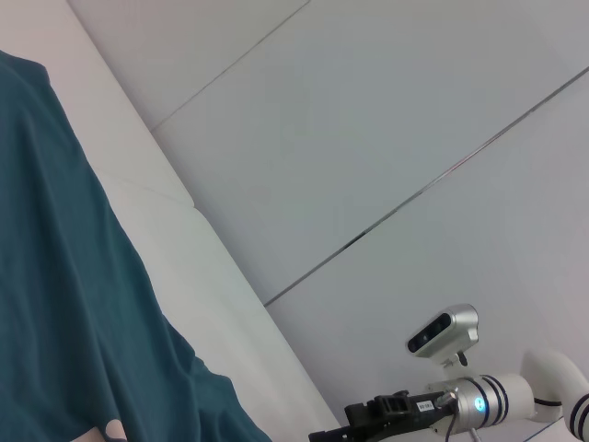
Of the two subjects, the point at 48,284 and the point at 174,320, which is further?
the point at 174,320

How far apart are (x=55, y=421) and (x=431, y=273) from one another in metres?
0.643

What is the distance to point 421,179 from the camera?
0.890 metres

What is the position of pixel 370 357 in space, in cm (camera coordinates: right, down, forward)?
(12.9, 20.9, 88.3)

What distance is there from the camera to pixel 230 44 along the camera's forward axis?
3.288ft

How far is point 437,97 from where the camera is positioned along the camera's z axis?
89.4 centimetres

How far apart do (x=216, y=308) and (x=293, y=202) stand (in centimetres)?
29.1

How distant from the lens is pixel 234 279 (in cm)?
85.7

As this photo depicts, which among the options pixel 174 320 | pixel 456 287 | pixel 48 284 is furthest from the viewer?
pixel 456 287

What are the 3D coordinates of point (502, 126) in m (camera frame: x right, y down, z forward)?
(0.327, -0.150, 0.862)

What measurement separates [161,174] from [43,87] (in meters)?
0.256

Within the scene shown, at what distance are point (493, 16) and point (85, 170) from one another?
0.658 meters

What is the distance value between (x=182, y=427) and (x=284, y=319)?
487mm

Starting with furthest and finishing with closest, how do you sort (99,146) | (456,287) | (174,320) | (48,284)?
1. (456,287)
2. (99,146)
3. (174,320)
4. (48,284)

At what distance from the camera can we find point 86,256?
49.4 cm

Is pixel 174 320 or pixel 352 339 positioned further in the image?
pixel 352 339

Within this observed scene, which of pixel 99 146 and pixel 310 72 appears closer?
pixel 99 146

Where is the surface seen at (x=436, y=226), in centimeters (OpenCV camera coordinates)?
(23.1, 0.2, 87.7)

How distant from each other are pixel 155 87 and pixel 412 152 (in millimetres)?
482

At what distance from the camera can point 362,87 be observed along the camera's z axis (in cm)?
93.0

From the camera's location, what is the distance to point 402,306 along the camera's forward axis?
87.9 centimetres

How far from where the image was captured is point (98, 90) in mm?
889

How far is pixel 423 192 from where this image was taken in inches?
34.95
